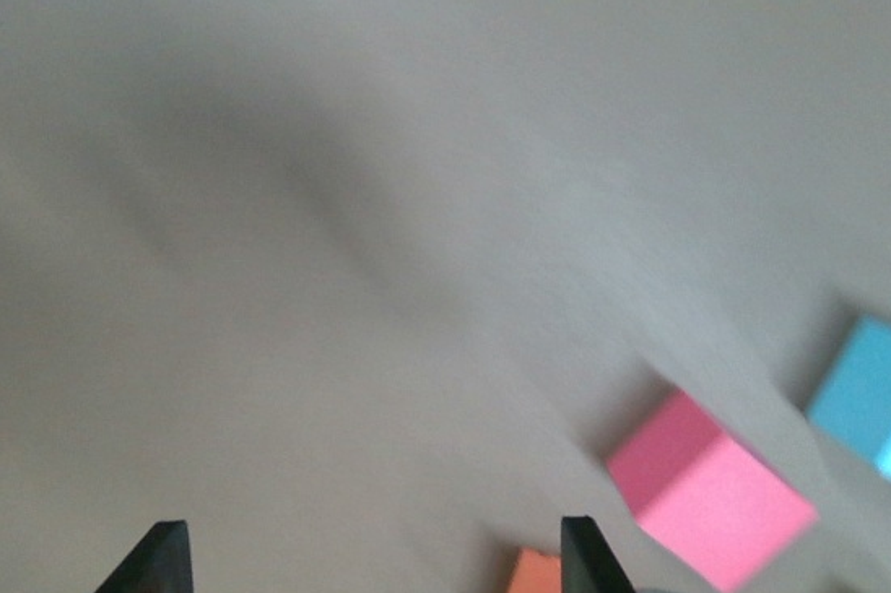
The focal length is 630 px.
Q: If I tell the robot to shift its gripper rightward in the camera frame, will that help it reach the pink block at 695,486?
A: Yes
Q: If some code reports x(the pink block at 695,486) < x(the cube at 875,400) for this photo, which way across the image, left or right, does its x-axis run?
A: Right
